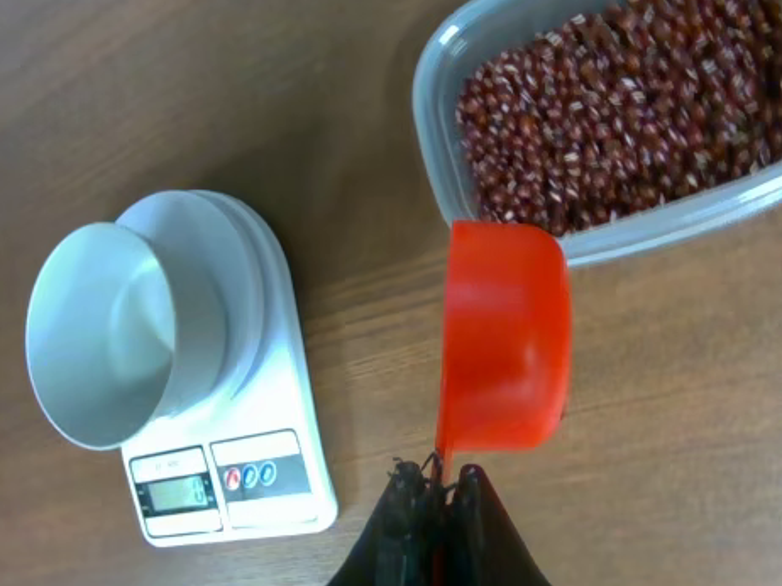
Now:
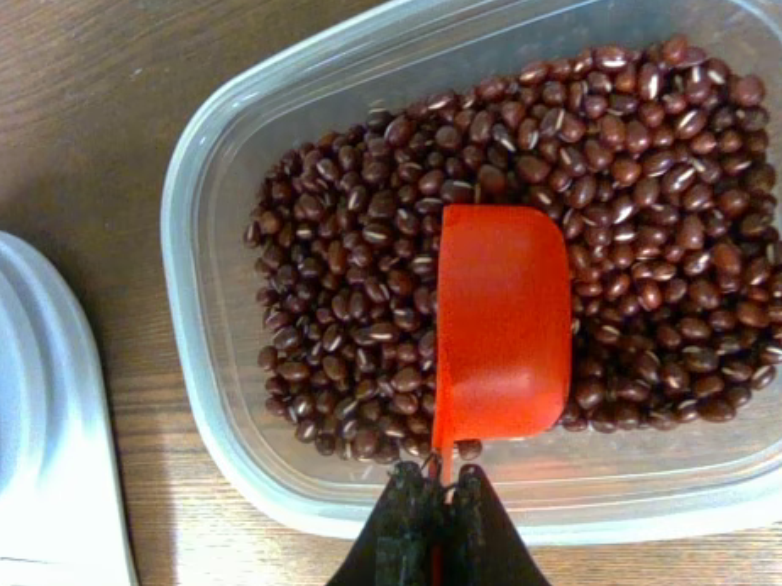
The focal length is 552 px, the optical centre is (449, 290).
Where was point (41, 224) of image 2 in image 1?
[234, 189]
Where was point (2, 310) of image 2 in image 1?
[233, 231]
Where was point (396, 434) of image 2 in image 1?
[574, 215]
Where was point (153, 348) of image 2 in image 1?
[334, 262]
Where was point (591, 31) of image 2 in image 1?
out of view
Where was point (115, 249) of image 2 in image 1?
[300, 196]
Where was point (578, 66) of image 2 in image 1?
out of view
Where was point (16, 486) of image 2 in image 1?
[240, 366]
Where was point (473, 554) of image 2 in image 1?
on the gripper
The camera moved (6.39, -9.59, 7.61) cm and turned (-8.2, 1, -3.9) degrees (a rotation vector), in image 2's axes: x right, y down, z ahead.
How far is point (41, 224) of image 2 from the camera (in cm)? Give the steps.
Same point in image 1: (234, 189)
Lens distortion: small
Corrected for the turn = (234, 189) rotated by (8.2, -1, 3.9) degrees = (224, 88)
Shift in x = 224 - 41 = 183 px
Pixels from centre = 224 - 449 = -225 px
Depth = (focal length · move right - pixels from centre · move ahead) / shift = (552 · 6.39 - (-225) · 7.61) / 183 = (3527.28 - (-1712.25)) / 183 = 5239.53 / 183 = 28.6 cm
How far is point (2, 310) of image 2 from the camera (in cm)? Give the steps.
Same point in image 1: (233, 231)
Lens distortion: small
Corrected for the turn = (233, 231) rotated by (8.2, -1, 3.9) degrees = (223, 133)
Shift in x = 223 - 2 = 221 px
Pixels from centre = 223 - 449 = -226 px
Depth = (focal length · move right - pixels from centre · move ahead) / shift = (552 · 6.39 - (-226) · 7.61) / 221 = (3527.28 - (-1719.86)) / 221 = 5247.14 / 221 = 23.7 cm
